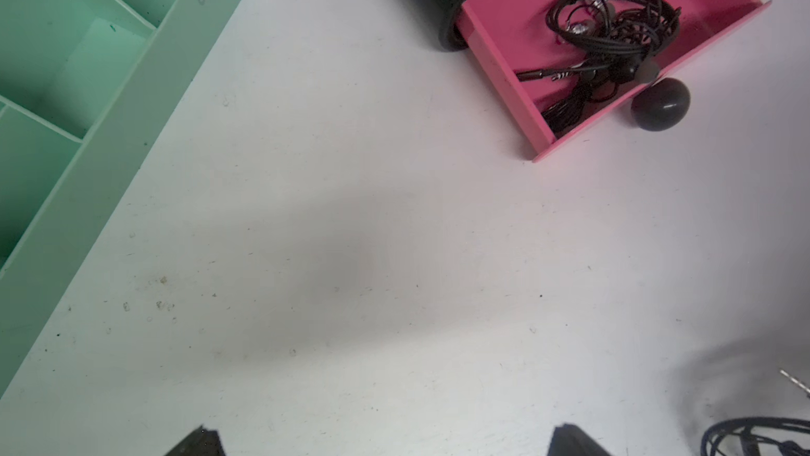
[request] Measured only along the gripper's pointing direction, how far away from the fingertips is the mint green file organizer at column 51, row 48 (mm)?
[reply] 187 mm along the approach axis.
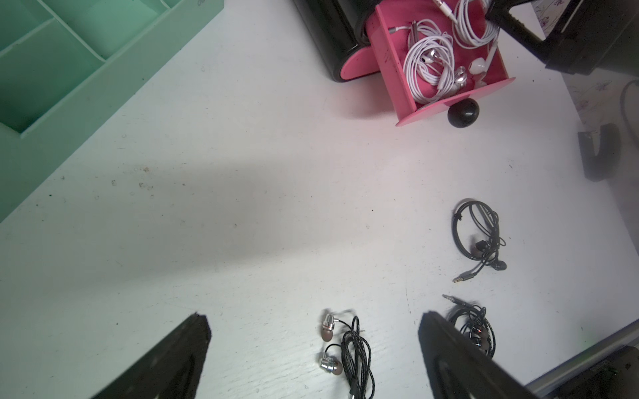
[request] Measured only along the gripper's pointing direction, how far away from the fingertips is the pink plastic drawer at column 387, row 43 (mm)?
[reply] 193 mm along the approach axis.
